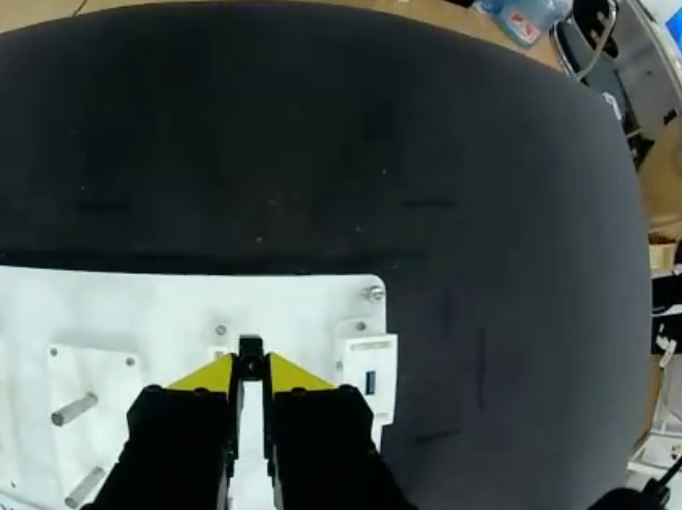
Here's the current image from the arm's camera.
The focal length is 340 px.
The z-distance from the camera to pixel (83,51) is 17.3cm.
The estimated distance from pixel (51,248) to pixel (515,114) is 38.3cm.
The range from the camera to pixel (106,426) is 14.2cm.
The z-distance from the camera to pixel (515,114) is 27.1cm.
Along the camera's viewing axis, pixel (51,248) is 15.3cm out.
